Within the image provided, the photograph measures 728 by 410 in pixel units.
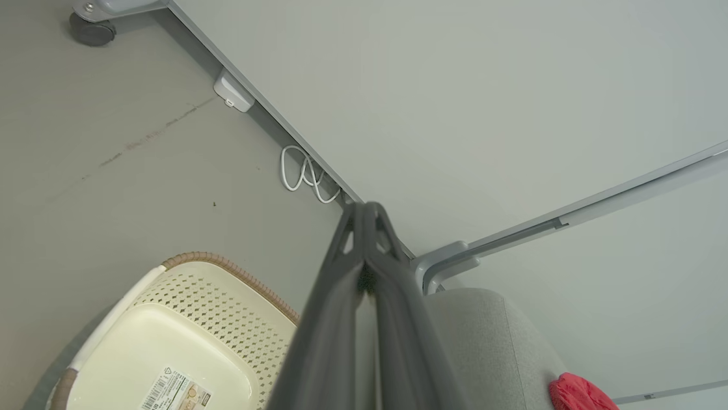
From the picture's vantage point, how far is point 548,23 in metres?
0.561

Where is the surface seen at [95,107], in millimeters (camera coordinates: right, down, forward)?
(-447, -163, 518)

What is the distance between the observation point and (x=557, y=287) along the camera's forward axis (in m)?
1.003

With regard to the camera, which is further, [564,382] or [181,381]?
[564,382]

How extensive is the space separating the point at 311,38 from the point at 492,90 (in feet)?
1.313

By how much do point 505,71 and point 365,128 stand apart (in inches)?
12.93

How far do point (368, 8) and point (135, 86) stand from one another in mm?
470

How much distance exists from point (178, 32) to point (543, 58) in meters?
0.816

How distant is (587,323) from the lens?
109.0 cm

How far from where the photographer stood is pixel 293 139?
906mm

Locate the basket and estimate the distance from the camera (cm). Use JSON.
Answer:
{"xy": [217, 289], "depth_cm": 44.0}

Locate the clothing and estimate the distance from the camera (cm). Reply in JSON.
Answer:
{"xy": [585, 404], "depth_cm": 51.2}

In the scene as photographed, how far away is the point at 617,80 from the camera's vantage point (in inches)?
23.58

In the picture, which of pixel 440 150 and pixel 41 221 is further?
pixel 440 150

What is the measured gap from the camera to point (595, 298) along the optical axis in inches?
39.49

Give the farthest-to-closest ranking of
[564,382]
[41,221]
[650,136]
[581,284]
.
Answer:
[581,284], [650,136], [564,382], [41,221]

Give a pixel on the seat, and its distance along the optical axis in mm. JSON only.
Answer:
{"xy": [490, 349], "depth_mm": 588}

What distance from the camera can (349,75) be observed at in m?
0.689

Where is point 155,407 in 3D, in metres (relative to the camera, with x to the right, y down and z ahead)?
(-0.265, 0.258, 0.411)

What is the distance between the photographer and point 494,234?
0.910 meters
